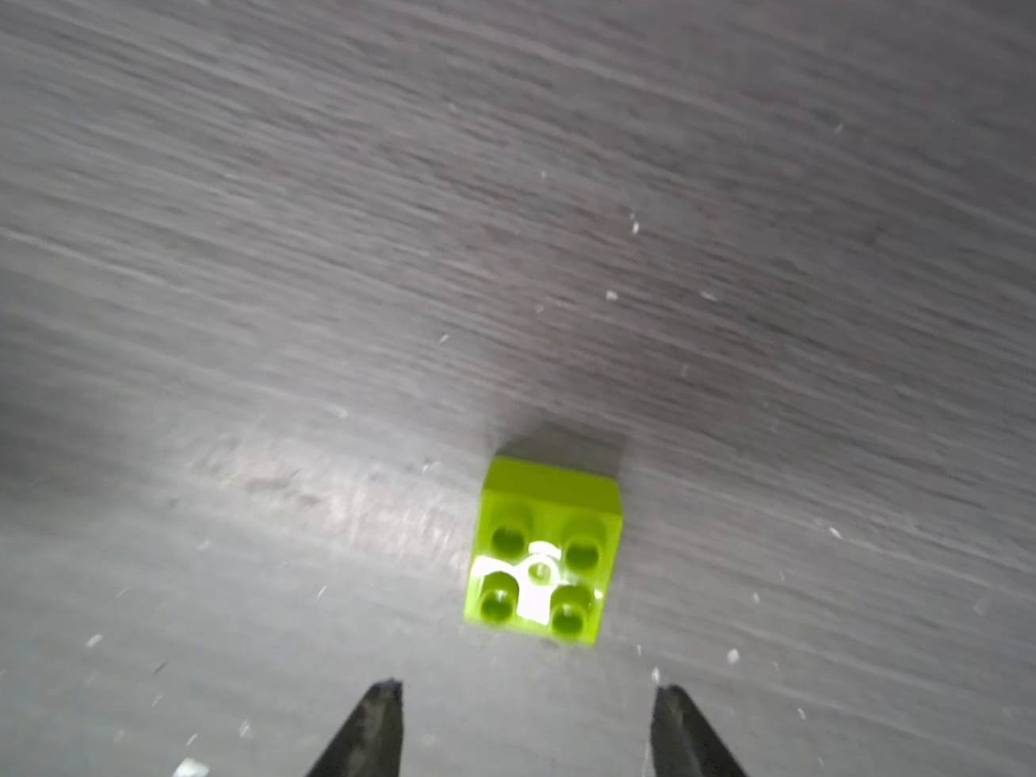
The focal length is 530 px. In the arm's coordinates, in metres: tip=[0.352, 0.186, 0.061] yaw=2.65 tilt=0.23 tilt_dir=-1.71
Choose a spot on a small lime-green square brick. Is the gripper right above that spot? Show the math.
Small lime-green square brick: pixel (542, 561)
Spot straight below the gripper: (583, 621)
Offset right in the picture ≈ -0.009 m
Offset up in the picture ≈ 0.013 m
Picture right, in the arm's axes = (cos(yaw), sin(yaw)) = (cos(2.65), sin(2.65)) = (-0.882, 0.472)
Picture up, in the arm's axes = (-sin(yaw), cos(yaw)) = (-0.472, -0.882)
Move = offset right × picture right + offset up × picture up = -0.009 × (-0.882, 0.472) + 0.013 × (-0.472, -0.882) = (0.002, -0.016) m
Target = tip + move = (0.352, 0.186) + (0.002, -0.016) = (0.354, 0.170) m
Distance to move = √(0.002² + (-0.016)²) = 0.016 m
Lined up (within 0.02 m)? 0.016 < 0.02, so yes
